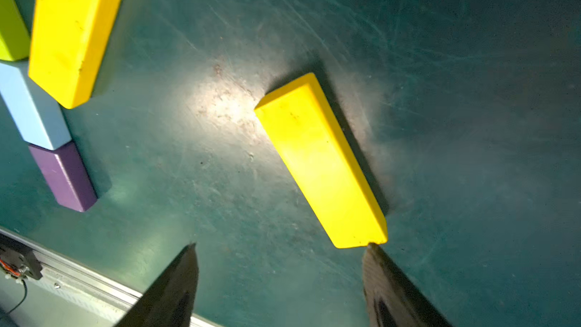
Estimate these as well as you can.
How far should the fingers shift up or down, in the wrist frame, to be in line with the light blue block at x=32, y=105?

0.031 meters up.

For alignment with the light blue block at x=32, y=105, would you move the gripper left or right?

Left.

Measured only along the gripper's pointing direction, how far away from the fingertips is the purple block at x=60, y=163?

~0.086 meters.

